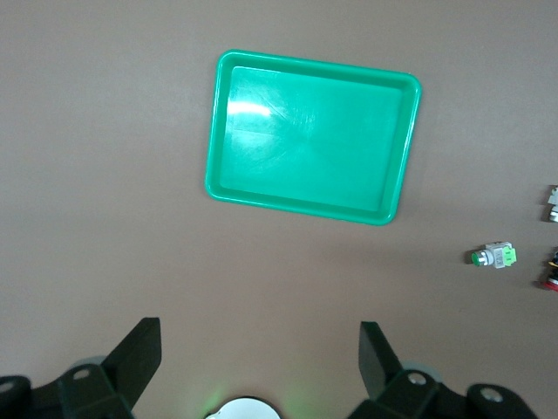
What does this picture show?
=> An overhead view of a plain greyish-brown surface with a green rectangular tray, a few small parts toward the right edge, and black gripper fingers at the bottom.
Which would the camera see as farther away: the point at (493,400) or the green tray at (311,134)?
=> green tray at (311,134)
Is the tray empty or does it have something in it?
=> The tray is empty.
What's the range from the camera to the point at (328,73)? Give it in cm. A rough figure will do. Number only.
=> 56
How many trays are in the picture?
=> Just one
